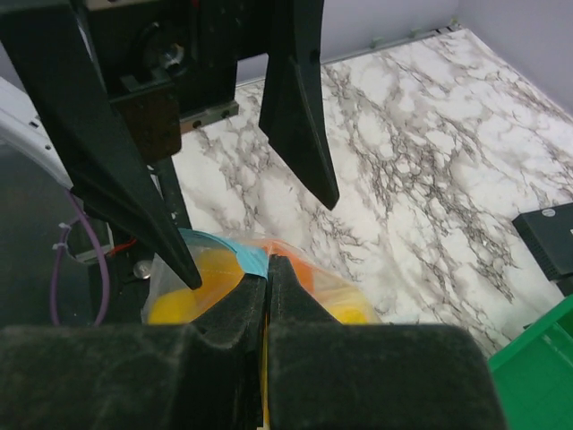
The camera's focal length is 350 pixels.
<question>I wonder if the point at (255, 219) is further away from the camera than the point at (289, 297). True or false?</question>
<answer>True</answer>
<question>Find the real distance, not the image one, between the point at (256, 291) and the point at (501, 232).</question>
<answer>Around 54.0 centimetres</answer>
<question>what depth is the point at (103, 274) at</question>
<answer>Around 42.1 centimetres</answer>
<question>Verify: the point at (386, 91) has smaller depth from the camera than the point at (198, 77). True or false?</question>
<answer>False</answer>
<question>how far apart the point at (103, 274) and the point at (255, 219)</question>
<answer>Around 22.2 centimetres</answer>
<question>Measured from the camera, is the point at (501, 232) farther than the point at (256, 291)? True or false?</question>
<answer>True</answer>
